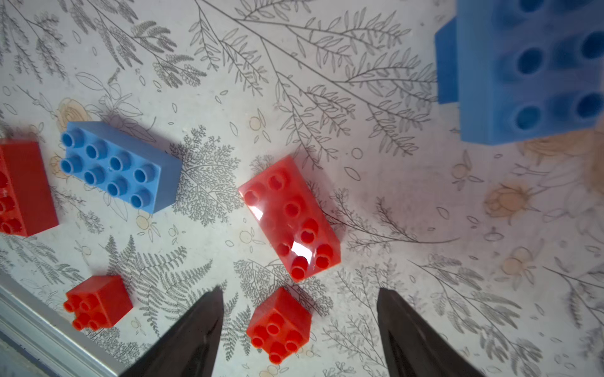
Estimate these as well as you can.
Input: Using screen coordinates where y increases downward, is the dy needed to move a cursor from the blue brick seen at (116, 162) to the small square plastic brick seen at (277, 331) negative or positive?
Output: Positive
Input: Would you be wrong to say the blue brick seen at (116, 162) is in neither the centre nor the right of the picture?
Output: No
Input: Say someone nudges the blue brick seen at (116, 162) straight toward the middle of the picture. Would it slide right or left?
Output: Right
